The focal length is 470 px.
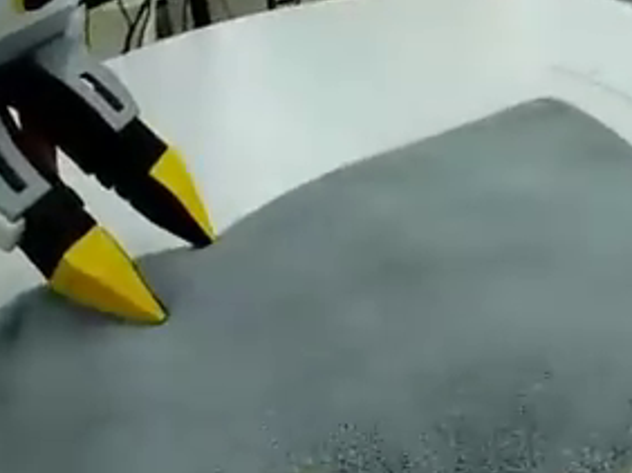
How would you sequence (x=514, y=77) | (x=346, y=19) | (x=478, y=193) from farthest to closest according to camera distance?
(x=346, y=19) → (x=514, y=77) → (x=478, y=193)

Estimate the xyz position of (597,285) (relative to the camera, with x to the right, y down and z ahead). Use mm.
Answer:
(112, 17, 165)

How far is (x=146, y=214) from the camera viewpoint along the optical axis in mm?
214

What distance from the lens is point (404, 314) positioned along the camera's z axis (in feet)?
0.539

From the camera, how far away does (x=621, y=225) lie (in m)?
0.191

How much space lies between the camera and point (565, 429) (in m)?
0.124

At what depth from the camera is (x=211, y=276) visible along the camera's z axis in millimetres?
195

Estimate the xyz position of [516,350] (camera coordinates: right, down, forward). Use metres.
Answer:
(0.068, 0.038, 0.147)

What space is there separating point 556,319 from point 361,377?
7.5 centimetres

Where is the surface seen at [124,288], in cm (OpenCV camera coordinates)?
(-7.4, 1.8, 17.1)

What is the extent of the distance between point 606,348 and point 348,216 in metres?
0.123

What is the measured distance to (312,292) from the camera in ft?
0.586

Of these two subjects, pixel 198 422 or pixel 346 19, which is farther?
pixel 346 19

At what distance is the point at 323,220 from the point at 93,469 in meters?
0.140

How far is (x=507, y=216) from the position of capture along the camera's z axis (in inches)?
7.88

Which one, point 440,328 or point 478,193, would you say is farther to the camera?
point 478,193

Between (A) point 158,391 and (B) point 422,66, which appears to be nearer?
(A) point 158,391

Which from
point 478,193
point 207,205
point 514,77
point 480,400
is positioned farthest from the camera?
point 514,77

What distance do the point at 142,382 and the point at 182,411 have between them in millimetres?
21

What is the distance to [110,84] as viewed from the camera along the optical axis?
198 millimetres

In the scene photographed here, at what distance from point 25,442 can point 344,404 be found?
12.3 centimetres

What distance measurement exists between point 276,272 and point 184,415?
0.069m

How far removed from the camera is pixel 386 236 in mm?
198
